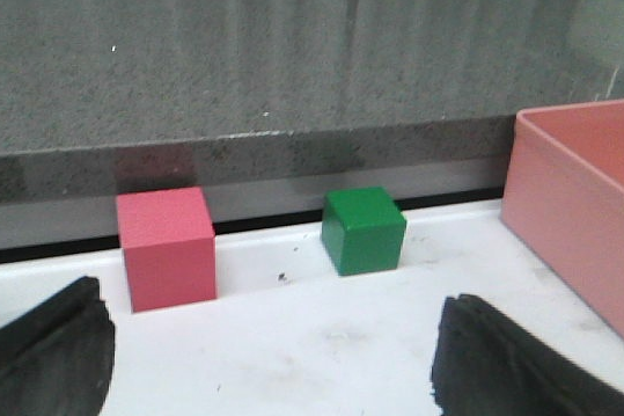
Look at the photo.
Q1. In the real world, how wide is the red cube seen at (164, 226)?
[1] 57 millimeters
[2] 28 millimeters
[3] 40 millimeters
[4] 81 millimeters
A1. 1

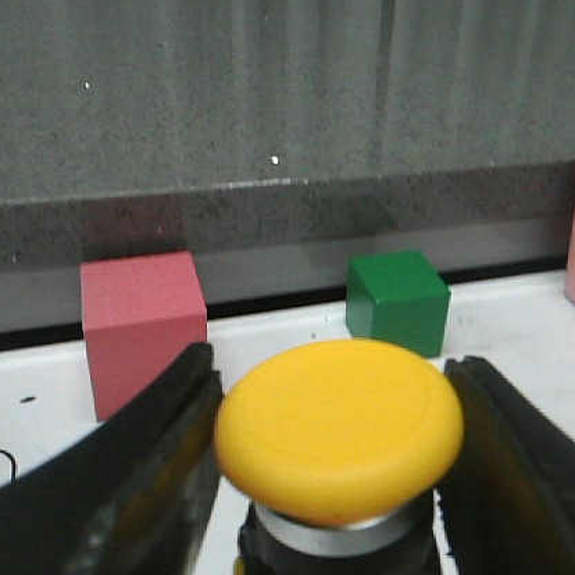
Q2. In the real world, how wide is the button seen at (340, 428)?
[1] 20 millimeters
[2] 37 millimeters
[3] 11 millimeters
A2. 2

